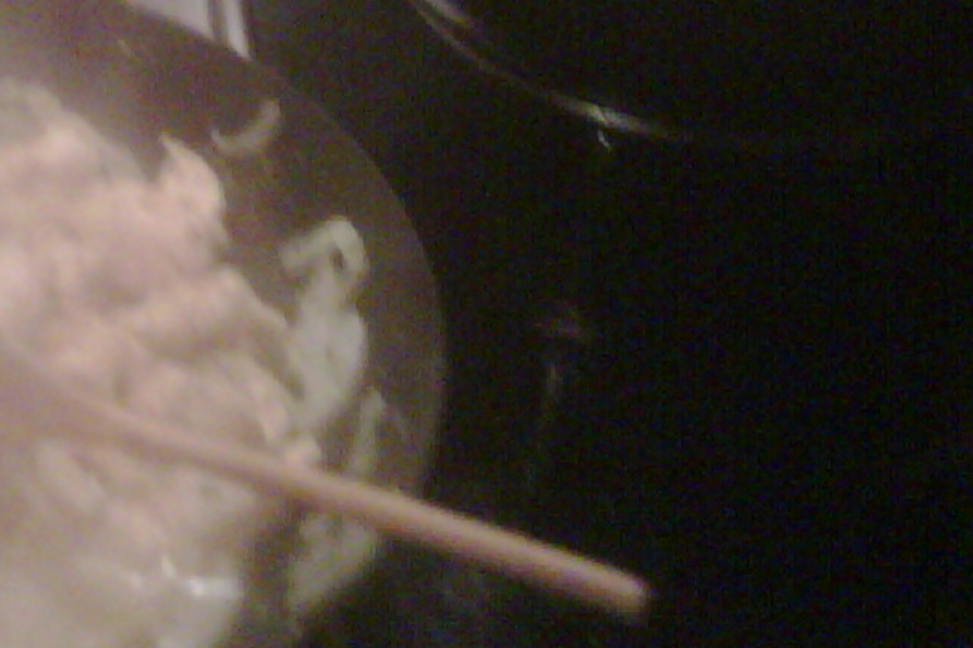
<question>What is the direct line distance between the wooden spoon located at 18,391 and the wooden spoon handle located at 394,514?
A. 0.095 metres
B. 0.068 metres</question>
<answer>A.</answer>
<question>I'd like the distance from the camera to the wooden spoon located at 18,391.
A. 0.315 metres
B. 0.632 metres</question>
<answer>B.</answer>
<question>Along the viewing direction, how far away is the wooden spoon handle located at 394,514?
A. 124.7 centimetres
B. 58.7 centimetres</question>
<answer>B.</answer>
